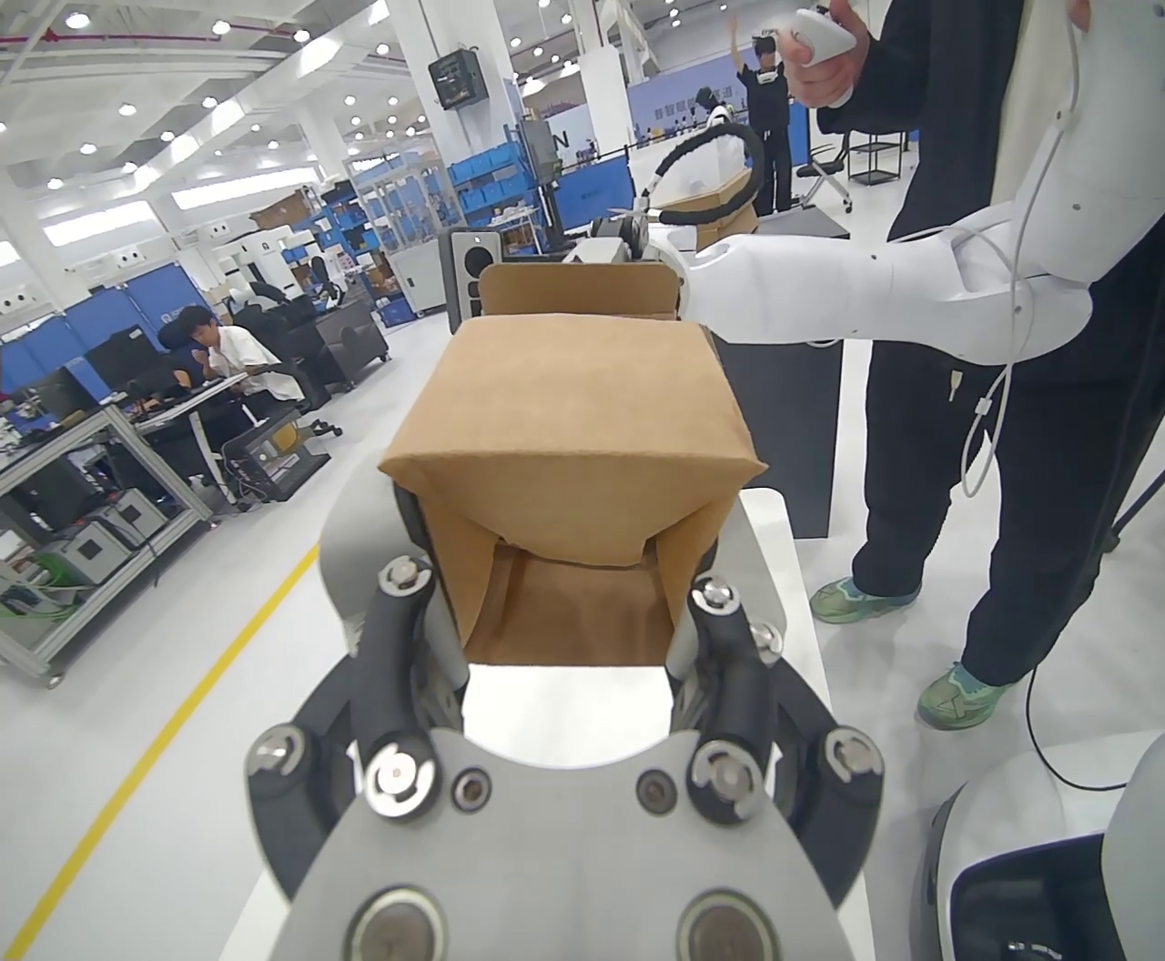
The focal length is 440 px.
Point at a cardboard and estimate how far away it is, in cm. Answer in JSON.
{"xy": [576, 459], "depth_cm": 9.1}
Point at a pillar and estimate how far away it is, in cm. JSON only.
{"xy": [430, 28], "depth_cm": 430.9}
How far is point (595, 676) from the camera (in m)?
0.524
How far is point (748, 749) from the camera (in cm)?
6.5
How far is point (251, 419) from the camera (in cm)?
270.5
